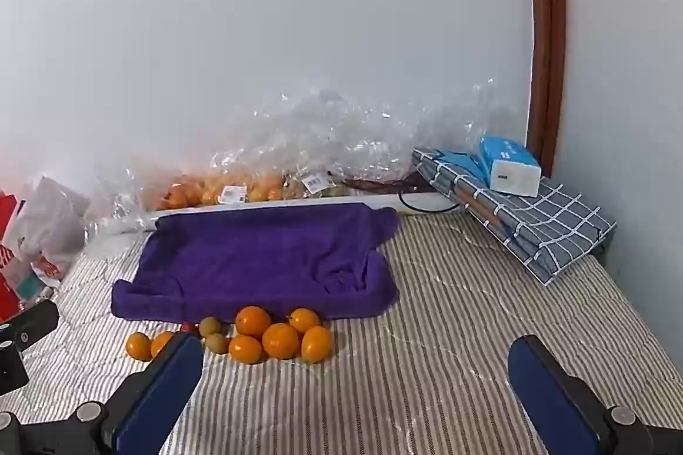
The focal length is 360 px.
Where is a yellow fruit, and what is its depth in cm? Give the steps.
Location: (316, 343)
Opposite edges: (317, 326), (317, 362)
Apparent size = 362 - 326 = 36 px
Real size: about 3.8 cm
Depth = focal length * real size / apparent size = 360 * 3.8 / 36 = 38.0 cm
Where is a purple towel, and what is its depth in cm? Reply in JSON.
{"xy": [280, 260], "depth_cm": 50.6}
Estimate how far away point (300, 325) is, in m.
0.38
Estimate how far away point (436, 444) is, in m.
0.28
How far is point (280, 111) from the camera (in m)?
0.66
